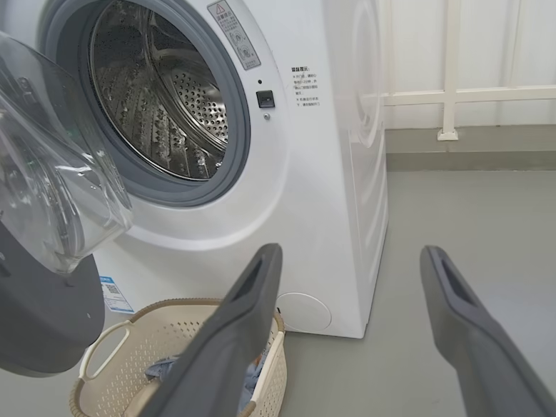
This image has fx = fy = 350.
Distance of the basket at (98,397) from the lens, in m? It's roughly 0.556 meters from the lens.
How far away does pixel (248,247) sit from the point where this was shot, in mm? Its depth is about 576 millimeters.
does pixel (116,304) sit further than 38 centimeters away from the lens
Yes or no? Yes.
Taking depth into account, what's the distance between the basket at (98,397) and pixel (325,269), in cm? Approximately 37.3 centimeters.
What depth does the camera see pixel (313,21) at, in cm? Maybe 35.9 centimeters.
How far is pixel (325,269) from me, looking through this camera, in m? Roughly 0.545 meters from the viewpoint.
